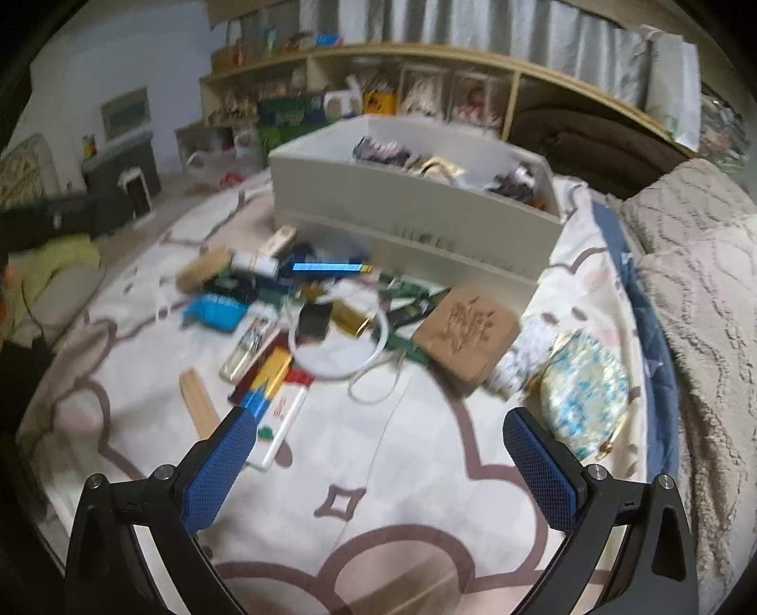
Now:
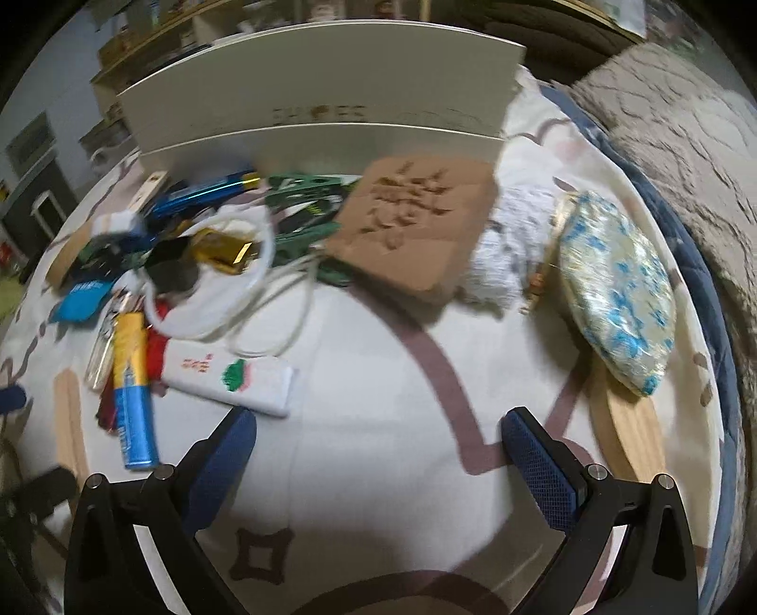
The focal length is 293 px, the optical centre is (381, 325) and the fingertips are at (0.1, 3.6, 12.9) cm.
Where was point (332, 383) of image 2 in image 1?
[405, 417]
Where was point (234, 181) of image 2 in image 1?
[354, 264]
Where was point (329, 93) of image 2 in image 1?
[435, 226]
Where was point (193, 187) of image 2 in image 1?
[321, 255]
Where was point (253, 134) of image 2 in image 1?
[375, 239]
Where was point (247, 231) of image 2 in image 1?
[367, 311]
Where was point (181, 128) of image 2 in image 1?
[316, 206]
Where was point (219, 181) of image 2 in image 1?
[343, 261]
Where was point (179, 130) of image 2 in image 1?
[314, 207]
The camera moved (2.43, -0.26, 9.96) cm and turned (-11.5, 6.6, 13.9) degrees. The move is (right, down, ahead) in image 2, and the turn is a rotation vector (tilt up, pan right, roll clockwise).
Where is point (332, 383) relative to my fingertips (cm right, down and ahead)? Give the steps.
Same point in image 1: (405, 417)
Lens distortion: too large to triangulate
Estimated depth ≈ 11.3 cm
Right of the camera = (x - centre x) × depth / focal length = (332 - 381) × 11.3 / 293 = -1.9 cm
Down from the camera = (y - centre y) × depth / focal length = (383 - 325) × 11.3 / 293 = 2.2 cm
Offset = (right, down, depth) - fingertips = (-1.9, 2.2, 11.3) - (0.1, 3.6, 12.9) = (-2.0, -1.4, -1.6) cm
Between the fingers? maybe
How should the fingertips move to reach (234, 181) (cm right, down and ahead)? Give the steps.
Same point in image 1: (354, 264)
Lens distortion: too large to triangulate
Estimated depth ≈ 17.3 cm
Right of the camera ≈ -10.6 cm
Down from the camera ≈ -10.3 cm
Offset = (right, down, depth) - fingertips = (-10.6, -10.3, 17.3) - (0.1, 3.6, 12.9) = (-10.7, -13.9, 4.4) cm
Between the fingers? no
